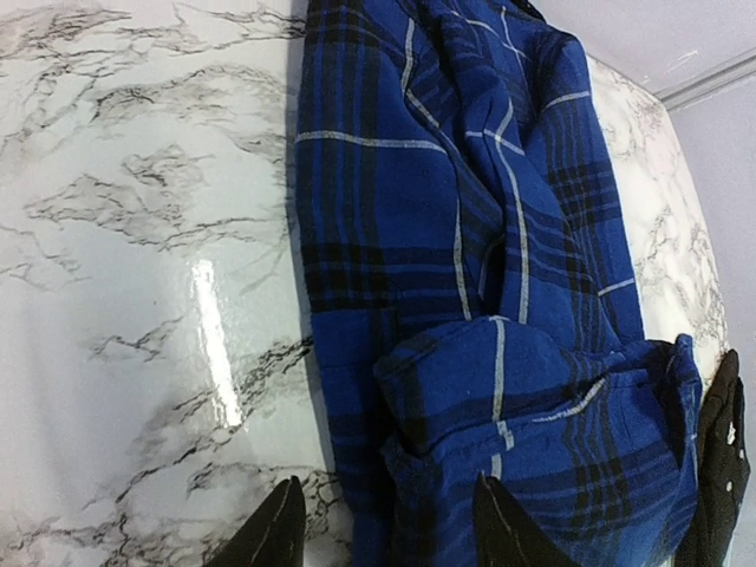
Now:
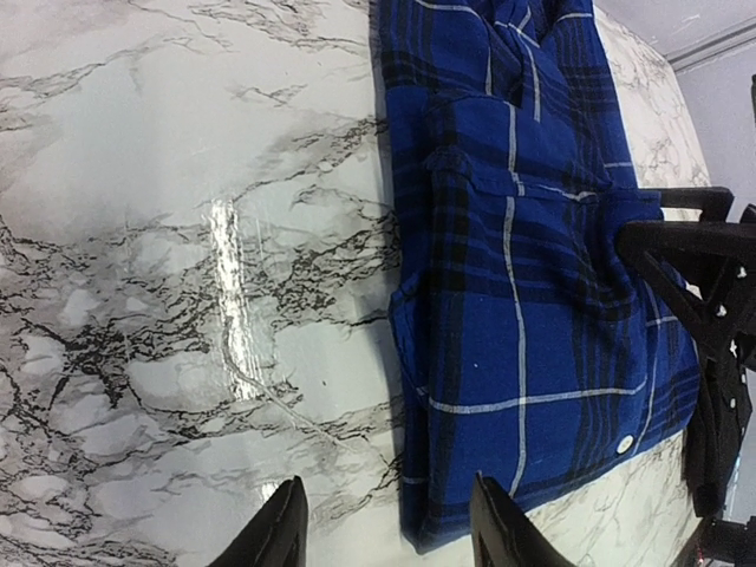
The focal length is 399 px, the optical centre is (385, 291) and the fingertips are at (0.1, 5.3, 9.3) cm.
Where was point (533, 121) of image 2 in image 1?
[524, 326]
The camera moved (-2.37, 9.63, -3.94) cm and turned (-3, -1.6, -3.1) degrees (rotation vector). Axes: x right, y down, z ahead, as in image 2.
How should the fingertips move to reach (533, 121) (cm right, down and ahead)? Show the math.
In image 1: (524, 326)
Lens distortion: too large to triangulate
Depth ~ 18.6 cm
Right of the camera ~ 7.7 cm
Down from the camera ~ -8.9 cm
Offset = (right, down, depth) - fingertips = (7.7, -8.9, 18.6) - (0.1, 5.3, 9.3) = (7.6, -14.2, 9.3) cm
Would the fingertips close on that exact spot? no
